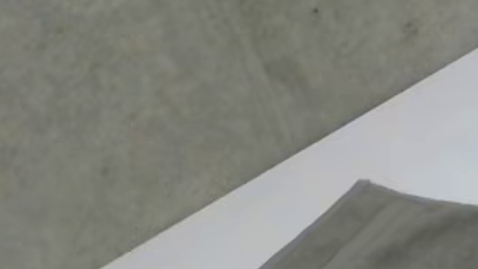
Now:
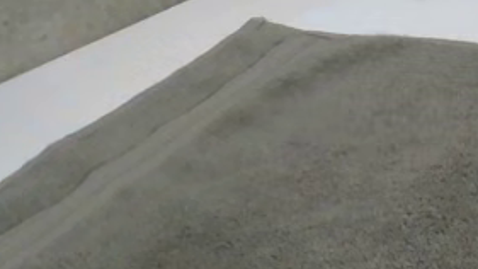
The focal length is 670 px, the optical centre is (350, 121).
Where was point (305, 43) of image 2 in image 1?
[402, 207]
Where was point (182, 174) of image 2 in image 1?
out of view
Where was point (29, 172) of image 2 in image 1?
out of view
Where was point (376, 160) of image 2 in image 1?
out of view
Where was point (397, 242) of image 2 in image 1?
out of view
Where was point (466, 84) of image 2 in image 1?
out of view
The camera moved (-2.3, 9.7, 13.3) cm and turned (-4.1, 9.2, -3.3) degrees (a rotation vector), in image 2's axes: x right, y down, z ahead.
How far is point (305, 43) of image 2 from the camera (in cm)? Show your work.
Match in image 1: (402, 207)
Lens distortion: small
Without the rotation = (402, 207) rotated by (4.1, -9.2, 3.3) degrees = (291, 158)
Parallax in y = 158 - 43 = 115 px
Pixels from centre = 158 - 121 = 37 px
Depth = (focal length * move down - pixels from centre * move ahead) / parallax = (670 * 9.7 - 37 * 13.3) / 115 = (6499 - 492.1) / 115 = 6006.9 / 115 = 52.2 cm
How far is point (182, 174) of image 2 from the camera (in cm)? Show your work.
Match in image 1: out of view, so can't triangulate
Estimated depth: about 39.4 cm
